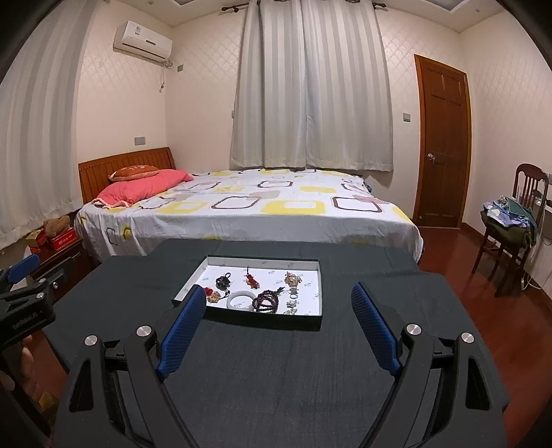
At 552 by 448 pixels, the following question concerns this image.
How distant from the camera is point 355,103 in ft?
5.512

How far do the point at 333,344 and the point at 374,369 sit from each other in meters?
0.094

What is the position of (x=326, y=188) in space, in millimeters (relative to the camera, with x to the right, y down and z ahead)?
(284, -256, 1235)

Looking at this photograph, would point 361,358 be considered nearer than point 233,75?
Yes

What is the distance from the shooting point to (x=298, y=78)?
165.2 centimetres

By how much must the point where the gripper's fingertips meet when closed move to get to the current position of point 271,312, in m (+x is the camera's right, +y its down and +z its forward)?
(-0.018, 0.134, 0.294)

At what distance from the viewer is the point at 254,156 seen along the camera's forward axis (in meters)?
2.071

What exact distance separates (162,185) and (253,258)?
1313 millimetres

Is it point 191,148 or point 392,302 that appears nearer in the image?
point 392,302

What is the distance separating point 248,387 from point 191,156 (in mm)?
2445

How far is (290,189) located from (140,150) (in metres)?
1.739

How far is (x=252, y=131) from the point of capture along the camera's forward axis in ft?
6.444

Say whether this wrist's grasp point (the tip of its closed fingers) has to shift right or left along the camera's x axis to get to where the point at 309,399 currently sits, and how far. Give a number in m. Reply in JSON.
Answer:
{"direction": "right", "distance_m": 0.044}

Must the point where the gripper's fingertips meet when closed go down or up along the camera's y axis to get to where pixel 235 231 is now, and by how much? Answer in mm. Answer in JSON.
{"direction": "up", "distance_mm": 35}

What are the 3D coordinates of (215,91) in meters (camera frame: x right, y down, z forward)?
(-0.709, -1.549, 1.886)

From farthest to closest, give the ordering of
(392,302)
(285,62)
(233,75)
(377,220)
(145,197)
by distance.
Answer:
(233,75), (285,62), (145,197), (377,220), (392,302)

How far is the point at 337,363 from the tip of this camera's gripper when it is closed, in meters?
0.272

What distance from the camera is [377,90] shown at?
1590 mm

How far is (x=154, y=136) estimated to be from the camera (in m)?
1.934

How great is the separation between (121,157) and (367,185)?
7.660ft

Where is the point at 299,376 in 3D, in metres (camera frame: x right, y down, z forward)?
(0.033, 0.234, 0.280)

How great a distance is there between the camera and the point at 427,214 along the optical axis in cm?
202.7

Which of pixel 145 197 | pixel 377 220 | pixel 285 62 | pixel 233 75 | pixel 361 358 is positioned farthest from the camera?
pixel 233 75

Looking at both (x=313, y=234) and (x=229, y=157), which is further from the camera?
(x=229, y=157)

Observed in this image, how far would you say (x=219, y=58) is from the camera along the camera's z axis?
1.718 metres

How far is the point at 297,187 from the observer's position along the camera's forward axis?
1276mm

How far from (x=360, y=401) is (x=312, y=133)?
6.795 feet
